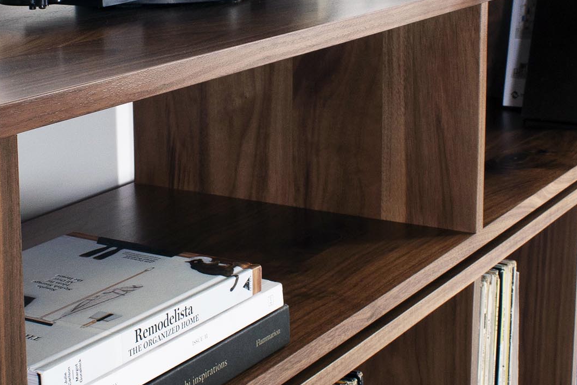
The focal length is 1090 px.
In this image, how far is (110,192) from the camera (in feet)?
4.77

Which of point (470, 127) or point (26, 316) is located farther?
point (470, 127)

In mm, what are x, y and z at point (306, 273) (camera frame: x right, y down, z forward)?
(18, 84, 1143)

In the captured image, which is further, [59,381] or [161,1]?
[161,1]

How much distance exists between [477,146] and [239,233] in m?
0.28

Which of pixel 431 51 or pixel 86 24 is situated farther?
pixel 431 51

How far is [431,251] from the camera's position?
1.21 metres

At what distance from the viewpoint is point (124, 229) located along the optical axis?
1.27 m

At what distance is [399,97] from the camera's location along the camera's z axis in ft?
4.13

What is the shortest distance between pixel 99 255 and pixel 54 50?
26 cm

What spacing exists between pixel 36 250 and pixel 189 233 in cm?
25

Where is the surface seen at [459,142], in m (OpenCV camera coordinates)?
(0.19, -0.06, 1.24)

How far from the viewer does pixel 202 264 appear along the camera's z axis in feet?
3.07

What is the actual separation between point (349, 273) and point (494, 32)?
3.31 feet

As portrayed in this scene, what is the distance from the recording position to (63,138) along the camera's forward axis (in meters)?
1.39

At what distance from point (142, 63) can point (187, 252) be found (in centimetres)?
33

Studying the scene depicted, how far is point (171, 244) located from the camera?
1200 mm

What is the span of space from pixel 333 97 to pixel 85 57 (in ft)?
1.79

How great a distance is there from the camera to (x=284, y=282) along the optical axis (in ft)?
3.70

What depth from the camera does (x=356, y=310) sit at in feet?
3.45

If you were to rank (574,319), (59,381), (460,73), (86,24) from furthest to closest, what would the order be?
1. (574,319)
2. (460,73)
3. (86,24)
4. (59,381)

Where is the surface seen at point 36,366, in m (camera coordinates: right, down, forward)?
(-0.17, 0.12, 0.72)

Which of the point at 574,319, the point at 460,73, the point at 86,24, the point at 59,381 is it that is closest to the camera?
the point at 59,381
